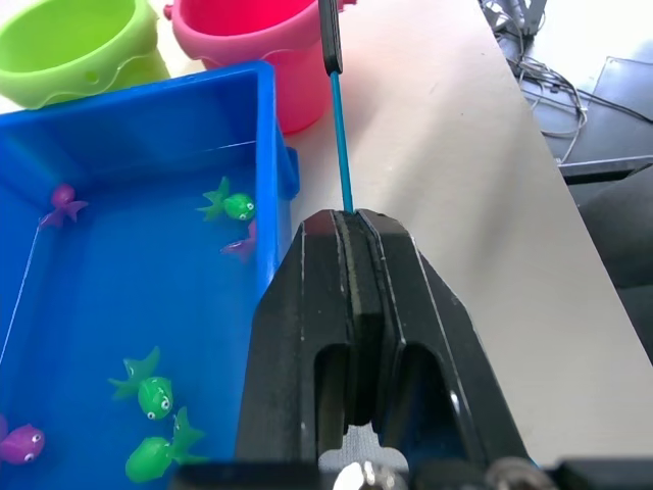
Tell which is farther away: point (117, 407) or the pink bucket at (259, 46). My answer is the pink bucket at (259, 46).
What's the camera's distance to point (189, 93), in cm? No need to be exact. That's 25 cm.
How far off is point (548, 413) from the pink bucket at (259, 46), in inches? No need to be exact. Roughly 10 in.
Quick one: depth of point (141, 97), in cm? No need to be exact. Approximately 25 cm.
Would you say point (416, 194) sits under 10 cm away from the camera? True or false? False
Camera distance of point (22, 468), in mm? I'd say 199 mm.
